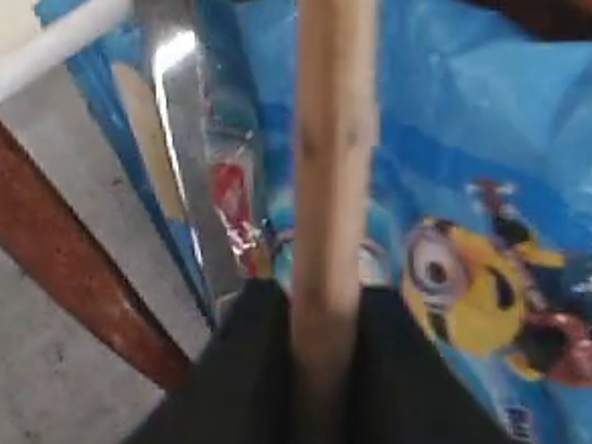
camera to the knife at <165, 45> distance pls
15.5 centimetres.
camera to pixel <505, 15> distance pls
13.8 centimetres.
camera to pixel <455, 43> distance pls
13.8 centimetres.
